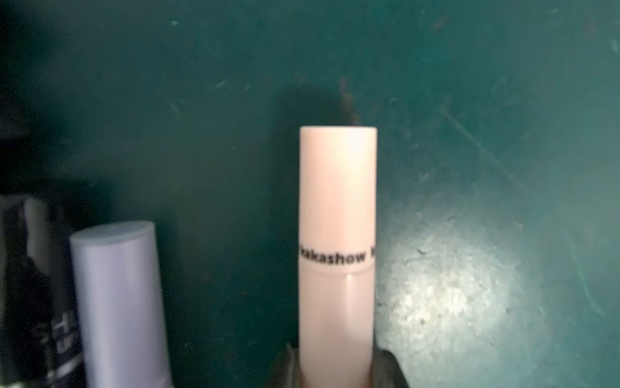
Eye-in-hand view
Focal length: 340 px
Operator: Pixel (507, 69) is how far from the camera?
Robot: 8.9cm
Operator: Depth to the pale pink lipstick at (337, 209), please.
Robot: 7.5cm
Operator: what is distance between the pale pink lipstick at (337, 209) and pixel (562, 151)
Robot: 7.1cm
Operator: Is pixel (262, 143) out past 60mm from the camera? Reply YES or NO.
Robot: YES
